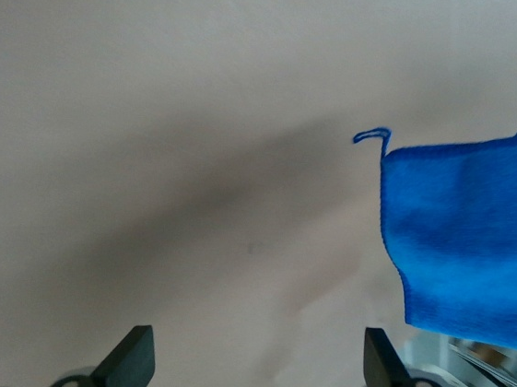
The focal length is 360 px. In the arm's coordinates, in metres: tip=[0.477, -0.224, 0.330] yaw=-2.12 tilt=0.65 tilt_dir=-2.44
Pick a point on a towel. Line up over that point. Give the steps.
Towel: pixel (481, 238)
Going straight down, the gripper lands at: (106, 206)
Error right in the picture ≈ 0.176 m
Error up in the picture ≈ 0.016 m, ignoring height (the point only appears below the landing spot because of the viewpoint)
Picture right, in the arm's axes = (cos(yaw), sin(yaw)) = (cos(-2.12), sin(-2.12)) = (-0.522, -0.853)
Picture up, in the arm's axes = (-sin(yaw), cos(yaw)) = (0.853, -0.522)
Move = error right × picture right + error up × picture up = 0.176 × (-0.522, -0.853) + 0.016 × (0.853, -0.522) = (-0.078, -0.158) m
Target = tip + move = (0.477, -0.224) + (-0.078, -0.158) = (0.399, -0.382) m
Distance to move = √((-0.078)² + (-0.158)²) = 0.176 m
Lined up before moving (within 0.02 m)? 0.176 ≥ 0.02, so no
